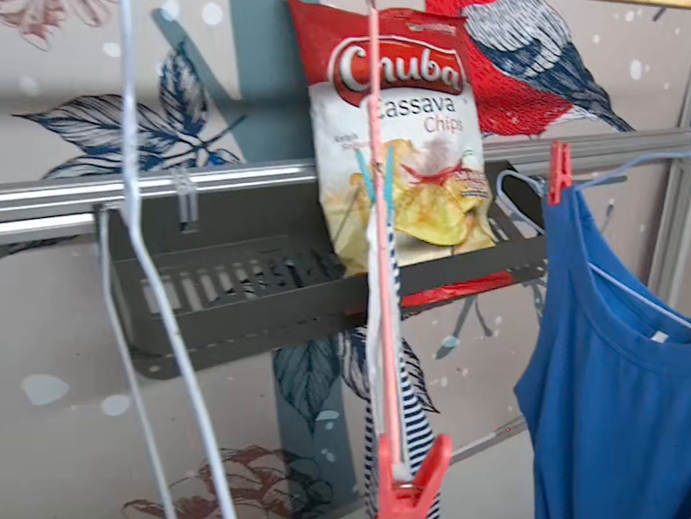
the surface at (433, 260)–the surface at (295, 18) distance (centimeters) ... 23
the surface at (295, 18) depth (from camera) (centimeters) ... 56
deeper of the surface at (95, 313) and the surface at (649, 266) ... surface at (649, 266)
3D dist the surface at (649, 266) to the surface at (95, 313) (centimeters) ... 85
the surface at (84, 455) camera depth (centimeters) ... 66
closest to lens, the surface at (433, 260) or the surface at (456, 12) ... surface at (433, 260)
